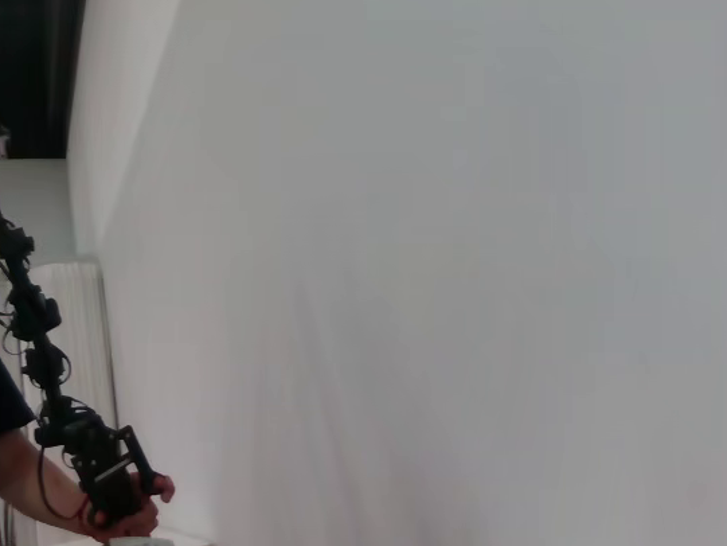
Q1. Say the depth of the surface at (367, 73).
A1. 858 mm

Q2. Say the depth of the surface at (169, 155).
A2. 1679 mm

Q3. Say the depth of the surface at (433, 80).
A3. 743 mm

Q4. Say the depth of the surface at (351, 483).
A4. 954 mm

Q5. Say the depth of the surface at (92, 160).
A5. 2631 mm

Q6. Say the depth of the surface at (222, 304).
A6. 1401 mm

Q7. What's the camera's distance to the surface at (657, 361)?
A7. 525 mm

